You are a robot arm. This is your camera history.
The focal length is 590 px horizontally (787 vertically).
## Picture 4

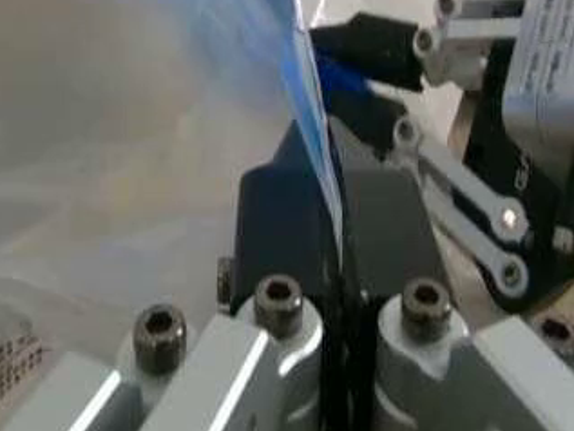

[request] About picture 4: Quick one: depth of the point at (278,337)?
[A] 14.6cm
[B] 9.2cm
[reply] [B]
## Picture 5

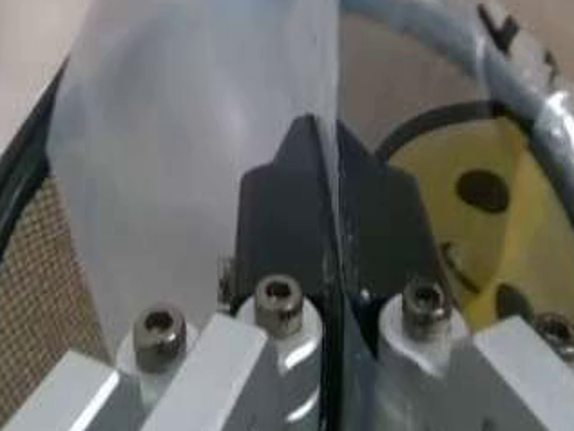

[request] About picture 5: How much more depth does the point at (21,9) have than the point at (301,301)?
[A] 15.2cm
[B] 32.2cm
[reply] [B]
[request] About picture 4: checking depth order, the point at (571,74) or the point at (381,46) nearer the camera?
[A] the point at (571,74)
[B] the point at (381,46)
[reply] [A]
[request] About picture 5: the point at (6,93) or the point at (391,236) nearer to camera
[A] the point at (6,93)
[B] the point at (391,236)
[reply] [B]
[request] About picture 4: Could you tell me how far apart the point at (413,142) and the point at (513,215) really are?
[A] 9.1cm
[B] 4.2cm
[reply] [B]
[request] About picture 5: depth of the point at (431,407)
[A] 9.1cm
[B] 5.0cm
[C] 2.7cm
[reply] [A]
